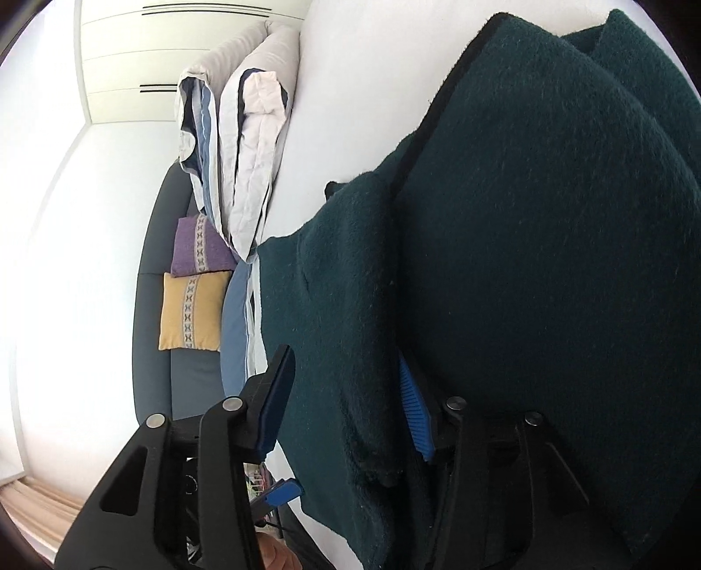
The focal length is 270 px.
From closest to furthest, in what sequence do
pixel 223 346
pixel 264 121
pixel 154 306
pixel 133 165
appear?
1. pixel 264 121
2. pixel 223 346
3. pixel 154 306
4. pixel 133 165

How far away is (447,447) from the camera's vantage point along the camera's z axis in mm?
64

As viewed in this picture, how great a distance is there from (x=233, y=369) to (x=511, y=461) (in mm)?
1123

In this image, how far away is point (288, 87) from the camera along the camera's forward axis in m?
0.43

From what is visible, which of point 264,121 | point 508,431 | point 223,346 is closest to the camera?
point 508,431

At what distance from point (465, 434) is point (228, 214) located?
87.5 cm

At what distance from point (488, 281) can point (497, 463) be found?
0.204ft

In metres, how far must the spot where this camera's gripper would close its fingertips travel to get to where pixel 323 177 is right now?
0.27

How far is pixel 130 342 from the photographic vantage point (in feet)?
4.31

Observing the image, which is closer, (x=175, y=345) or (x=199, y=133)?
(x=199, y=133)

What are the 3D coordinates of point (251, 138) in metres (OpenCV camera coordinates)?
(-0.215, -0.337, 0.533)

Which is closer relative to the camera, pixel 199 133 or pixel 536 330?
pixel 536 330

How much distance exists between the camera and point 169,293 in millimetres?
1245

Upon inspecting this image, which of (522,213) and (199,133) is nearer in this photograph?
(522,213)

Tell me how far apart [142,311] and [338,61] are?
1.58m

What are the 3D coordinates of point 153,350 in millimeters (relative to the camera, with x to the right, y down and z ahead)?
(-1090, 361, 1243)

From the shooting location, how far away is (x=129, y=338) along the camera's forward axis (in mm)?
1316

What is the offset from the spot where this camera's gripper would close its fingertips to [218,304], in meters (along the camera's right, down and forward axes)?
(-0.621, 0.046, 1.106)

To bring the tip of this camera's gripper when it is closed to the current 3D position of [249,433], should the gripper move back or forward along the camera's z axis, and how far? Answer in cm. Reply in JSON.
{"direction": "back", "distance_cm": 6.1}

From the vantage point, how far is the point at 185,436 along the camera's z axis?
0.207ft

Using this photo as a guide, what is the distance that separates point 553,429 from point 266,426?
0.09 meters

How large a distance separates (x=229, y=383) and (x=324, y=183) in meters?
1.00

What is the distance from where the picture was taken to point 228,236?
880 mm

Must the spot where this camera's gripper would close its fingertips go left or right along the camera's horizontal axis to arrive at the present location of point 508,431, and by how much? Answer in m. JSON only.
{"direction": "right", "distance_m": 0.047}

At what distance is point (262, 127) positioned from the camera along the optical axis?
1.643 ft

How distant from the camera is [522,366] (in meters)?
0.08

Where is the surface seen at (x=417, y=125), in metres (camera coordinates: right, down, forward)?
(0.048, -0.110, 0.159)
